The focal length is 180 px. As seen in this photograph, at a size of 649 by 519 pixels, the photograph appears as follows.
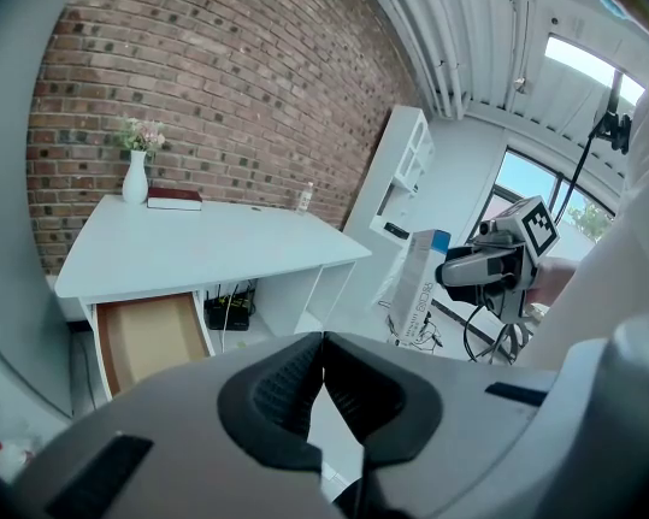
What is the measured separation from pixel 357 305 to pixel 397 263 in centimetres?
60.7

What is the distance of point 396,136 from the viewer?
139.0cm

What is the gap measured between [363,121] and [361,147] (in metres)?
0.241

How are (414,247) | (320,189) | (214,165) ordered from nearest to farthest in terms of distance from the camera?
(414,247)
(214,165)
(320,189)

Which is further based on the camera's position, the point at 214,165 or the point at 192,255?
the point at 214,165

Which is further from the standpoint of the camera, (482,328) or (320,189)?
(482,328)

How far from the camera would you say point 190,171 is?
702 mm

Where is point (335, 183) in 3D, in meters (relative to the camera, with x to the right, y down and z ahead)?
(0.096, -0.664, 1.499)

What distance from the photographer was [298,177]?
1.191 meters

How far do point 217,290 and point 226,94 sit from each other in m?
1.159

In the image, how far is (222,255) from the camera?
1.721 ft

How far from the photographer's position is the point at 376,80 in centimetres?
108.8

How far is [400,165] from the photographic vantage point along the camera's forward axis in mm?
1455

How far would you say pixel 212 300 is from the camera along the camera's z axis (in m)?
1.141

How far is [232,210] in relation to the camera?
86.5 cm

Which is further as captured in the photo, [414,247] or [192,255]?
[192,255]

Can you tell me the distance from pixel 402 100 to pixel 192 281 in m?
2.394

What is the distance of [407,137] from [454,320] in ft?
8.599

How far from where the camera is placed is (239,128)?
2.421 ft

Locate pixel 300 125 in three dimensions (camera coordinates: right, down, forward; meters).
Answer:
(-0.153, -0.838, 0.961)

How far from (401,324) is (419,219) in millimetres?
2747

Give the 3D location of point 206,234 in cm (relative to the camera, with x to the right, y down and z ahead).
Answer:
(-42.8, -8.5, 58.6)

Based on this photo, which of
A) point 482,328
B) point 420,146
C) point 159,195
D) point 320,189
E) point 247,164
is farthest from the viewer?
point 482,328
